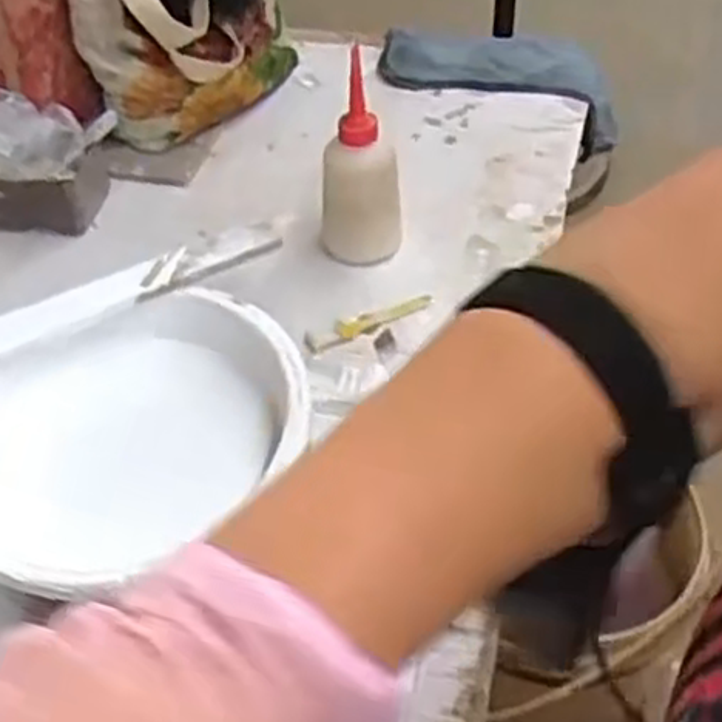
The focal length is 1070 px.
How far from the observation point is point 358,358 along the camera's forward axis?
77.2 cm

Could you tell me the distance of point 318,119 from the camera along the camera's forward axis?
99.3cm

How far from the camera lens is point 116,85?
0.900 meters

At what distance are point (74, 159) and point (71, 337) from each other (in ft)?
0.753

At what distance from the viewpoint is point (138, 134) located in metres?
0.937

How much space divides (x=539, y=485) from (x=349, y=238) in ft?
1.823

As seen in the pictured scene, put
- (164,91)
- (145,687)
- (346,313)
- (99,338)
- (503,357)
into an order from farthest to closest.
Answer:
(164,91), (346,313), (99,338), (503,357), (145,687)

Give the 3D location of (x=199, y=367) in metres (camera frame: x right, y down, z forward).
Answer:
(-0.104, 0.004, 0.684)

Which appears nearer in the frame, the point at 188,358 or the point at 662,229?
the point at 662,229

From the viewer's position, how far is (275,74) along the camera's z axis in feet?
3.348

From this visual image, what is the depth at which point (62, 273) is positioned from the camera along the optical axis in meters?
0.850

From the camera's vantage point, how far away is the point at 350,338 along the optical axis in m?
0.779

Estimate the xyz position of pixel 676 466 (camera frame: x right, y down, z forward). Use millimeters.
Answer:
(86, 28, 302)

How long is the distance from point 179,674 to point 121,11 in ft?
2.425

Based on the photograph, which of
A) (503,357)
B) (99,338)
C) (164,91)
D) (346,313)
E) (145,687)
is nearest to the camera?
(145,687)

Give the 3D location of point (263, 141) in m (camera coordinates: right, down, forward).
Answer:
(-0.092, -0.206, 0.978)

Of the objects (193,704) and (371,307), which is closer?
(193,704)

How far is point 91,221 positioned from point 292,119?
0.743 ft

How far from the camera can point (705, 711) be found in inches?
9.67

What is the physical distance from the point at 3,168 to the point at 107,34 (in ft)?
0.515

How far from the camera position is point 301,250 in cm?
84.5

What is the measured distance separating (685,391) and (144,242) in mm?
642

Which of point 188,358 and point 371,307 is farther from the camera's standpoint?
point 371,307
